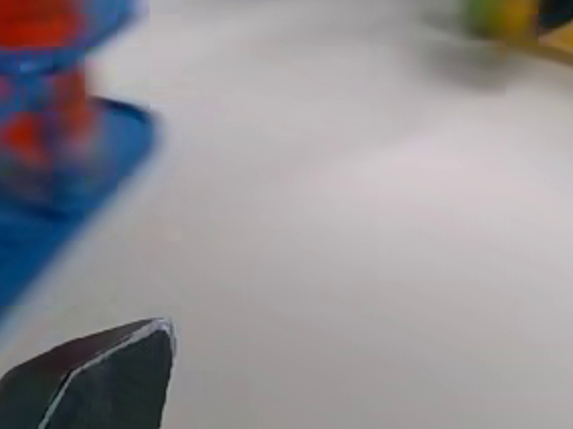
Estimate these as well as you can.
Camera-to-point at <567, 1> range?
9.6 in
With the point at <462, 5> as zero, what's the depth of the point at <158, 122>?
-2.8 in
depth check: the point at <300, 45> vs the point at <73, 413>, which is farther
the point at <300, 45>
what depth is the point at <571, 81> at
11.2 in
